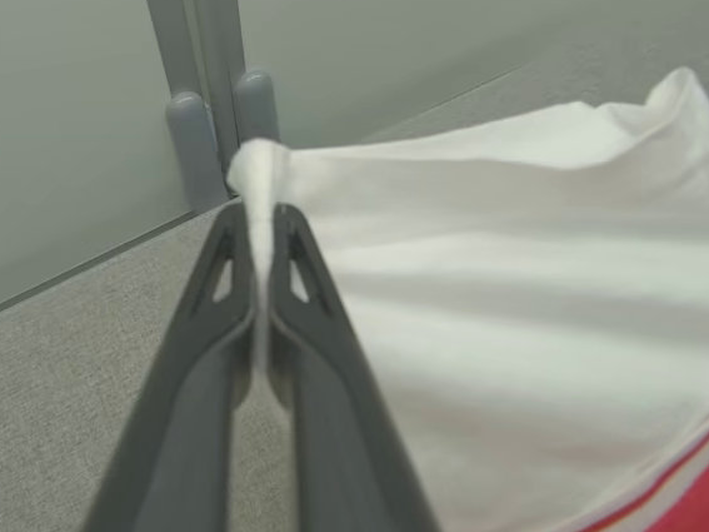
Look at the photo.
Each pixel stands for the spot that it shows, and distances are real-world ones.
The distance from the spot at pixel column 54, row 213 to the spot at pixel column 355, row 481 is 0.571 m.
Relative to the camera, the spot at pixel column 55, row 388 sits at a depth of 0.243 m.
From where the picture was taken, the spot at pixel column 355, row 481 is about 0.068 m away.
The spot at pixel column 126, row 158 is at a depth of 0.557 m.
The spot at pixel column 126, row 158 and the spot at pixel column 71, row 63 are 0.118 m apart.
